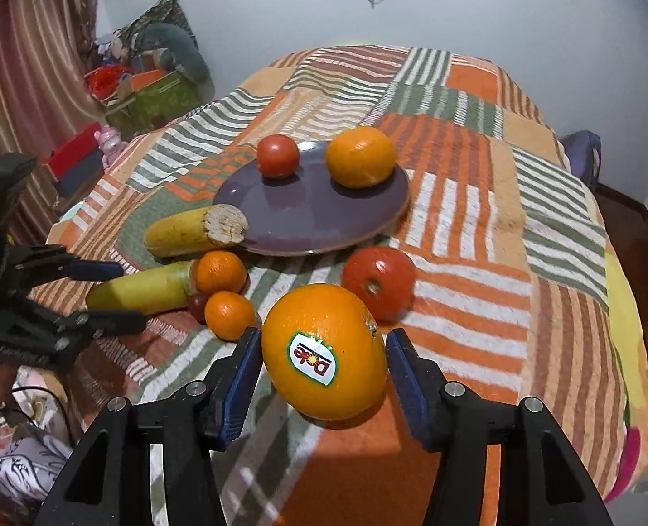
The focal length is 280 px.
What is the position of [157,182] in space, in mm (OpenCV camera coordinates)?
(-252, -122, 357)

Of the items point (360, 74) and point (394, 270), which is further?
point (360, 74)

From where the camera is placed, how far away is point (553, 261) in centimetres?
19.4

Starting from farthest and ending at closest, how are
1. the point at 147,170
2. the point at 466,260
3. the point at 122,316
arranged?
the point at 147,170, the point at 466,260, the point at 122,316

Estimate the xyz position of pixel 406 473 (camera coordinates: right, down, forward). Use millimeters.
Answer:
(40, 101, 102)

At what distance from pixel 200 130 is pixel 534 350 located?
523 mm

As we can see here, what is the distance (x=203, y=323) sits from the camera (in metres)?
0.18

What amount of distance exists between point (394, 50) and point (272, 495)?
2.552 feet

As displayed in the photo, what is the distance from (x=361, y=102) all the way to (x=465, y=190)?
268mm

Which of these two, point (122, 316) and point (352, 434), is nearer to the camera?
point (352, 434)

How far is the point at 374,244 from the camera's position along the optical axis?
0.708 ft

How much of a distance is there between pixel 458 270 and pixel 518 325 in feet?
0.20

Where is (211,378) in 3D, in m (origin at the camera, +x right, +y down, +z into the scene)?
(-0.037, 0.038, 0.081)

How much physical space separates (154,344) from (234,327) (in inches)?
2.61

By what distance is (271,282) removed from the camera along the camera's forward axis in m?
0.21

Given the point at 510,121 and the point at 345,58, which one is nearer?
the point at 510,121

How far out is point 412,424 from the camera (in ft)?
0.23

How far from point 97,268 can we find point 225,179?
0.18 meters

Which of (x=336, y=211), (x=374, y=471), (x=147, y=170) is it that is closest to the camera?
(x=374, y=471)

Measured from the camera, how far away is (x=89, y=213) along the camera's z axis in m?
0.31

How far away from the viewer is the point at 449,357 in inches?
6.15

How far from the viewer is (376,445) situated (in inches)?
4.48

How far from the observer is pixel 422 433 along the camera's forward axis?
0.07 metres
